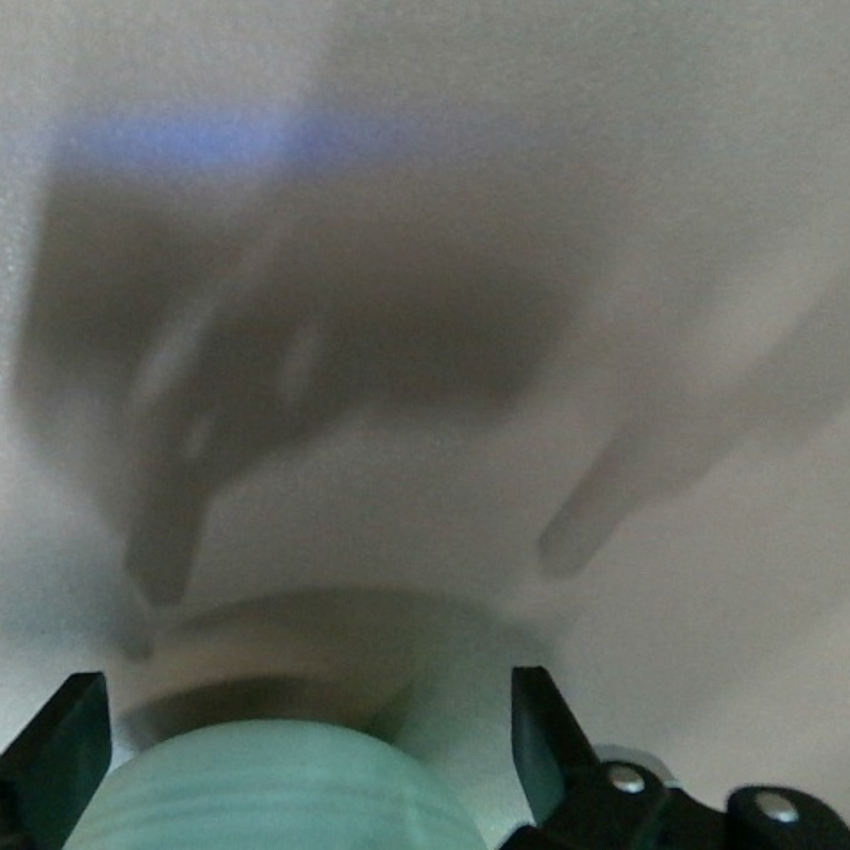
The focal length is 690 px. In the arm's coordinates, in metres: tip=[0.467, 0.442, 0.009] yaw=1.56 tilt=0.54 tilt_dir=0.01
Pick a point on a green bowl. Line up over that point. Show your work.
Green bowl: pixel (275, 797)
Spot straight below the gripper: (314, 639)
Gap right in the image ≈ -0.008 m
Gap up in the image ≈ -0.007 m
Image right, in the arm's axes = (cos(yaw), sin(yaw)) = (cos(1.56), sin(1.56)) = (0.011, 1.000)
Image up, in the arm's axes = (-sin(yaw), cos(yaw)) = (-1.000, 0.011)
Move = gap right × image right + gap up × image up = -0.008 × (0.011, 1.000) + (-0.007) × (-1.000, 0.011) = (0.007, -0.008) m
Target = tip + move = (0.467, 0.442) + (0.007, -0.008) = (0.474, 0.434) m
Length of the move = √(0.007² + (-0.008)²) = 0.011 m
Lined up before the move (within 0.02 m)? 0.011 < 0.02, so yes
